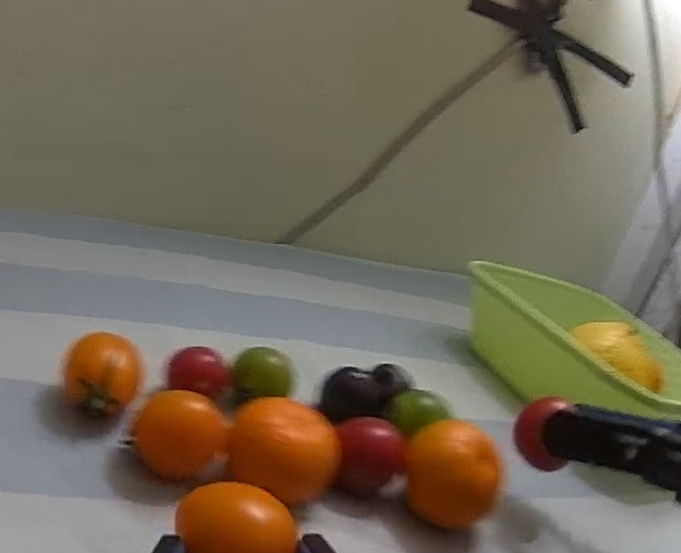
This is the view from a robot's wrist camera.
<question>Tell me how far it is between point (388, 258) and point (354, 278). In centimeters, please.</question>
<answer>10.7</answer>
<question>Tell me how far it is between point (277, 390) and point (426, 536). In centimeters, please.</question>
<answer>8.4</answer>
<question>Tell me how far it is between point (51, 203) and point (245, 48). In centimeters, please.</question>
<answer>18.5</answer>
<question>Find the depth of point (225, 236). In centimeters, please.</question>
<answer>51.0</answer>
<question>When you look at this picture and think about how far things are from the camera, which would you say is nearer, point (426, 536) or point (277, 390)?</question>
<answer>point (426, 536)</answer>
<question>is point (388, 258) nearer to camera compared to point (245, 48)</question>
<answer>no</answer>
